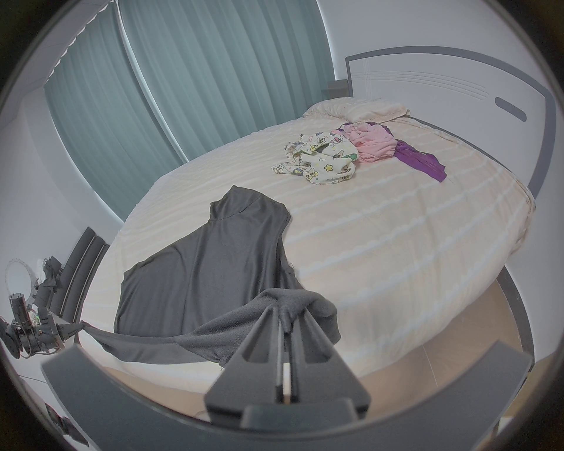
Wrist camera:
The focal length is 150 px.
the spot at x=206, y=240 camera distance (cm):
38
range to the spot at x=377, y=296 (cm):
20
depth at the spot at x=312, y=110 (cm):
107
range to the spot at x=180, y=162 (cm):
146
the spot at x=285, y=103 distance from viewpoint (cm):
129
range to the spot at x=223, y=128 (cm):
133
the spot at x=360, y=322 range from camera (cm):
18
distance between the spot at x=206, y=240 and the spot at x=223, y=128 (cm):
146
